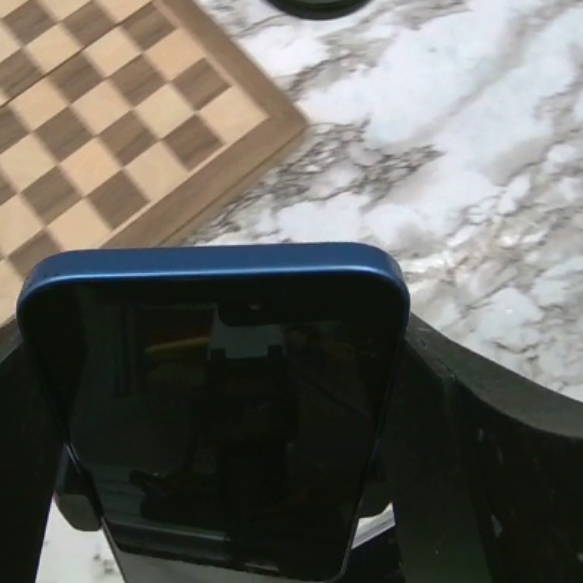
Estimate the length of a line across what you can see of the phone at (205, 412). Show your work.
Real size ~ 7.1 cm
Edge pixels: (58, 412), (383, 412)
Size in pixels = 383 - 58 = 325 px
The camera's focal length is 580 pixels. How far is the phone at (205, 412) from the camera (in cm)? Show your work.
Distance = focal length * real size / size in pixels = 580 * 7.1 / 325 = 12.7 cm
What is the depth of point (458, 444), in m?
0.086
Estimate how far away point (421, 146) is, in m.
0.403
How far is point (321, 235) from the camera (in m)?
0.386
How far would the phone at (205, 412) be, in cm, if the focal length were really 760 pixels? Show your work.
Distance = focal length * real size / size in pixels = 760 * 7.1 / 325 = 16.6 cm
